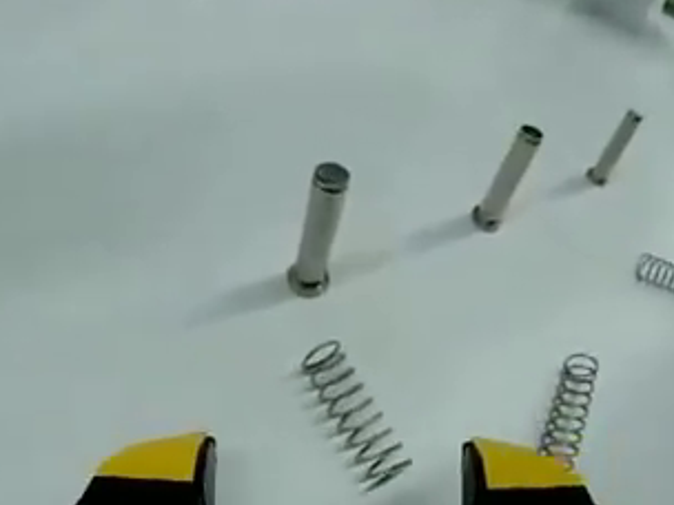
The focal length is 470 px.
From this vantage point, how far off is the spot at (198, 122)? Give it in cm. The depth is 24.4 centimeters.
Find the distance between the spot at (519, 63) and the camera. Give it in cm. Looks like 38.5 centimeters.
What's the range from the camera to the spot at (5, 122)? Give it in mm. Looks like 220 millimeters.
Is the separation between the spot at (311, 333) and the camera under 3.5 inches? no
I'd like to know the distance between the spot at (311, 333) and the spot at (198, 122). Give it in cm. That's roughly 14.0 centimeters.
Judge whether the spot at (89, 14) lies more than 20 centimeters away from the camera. yes
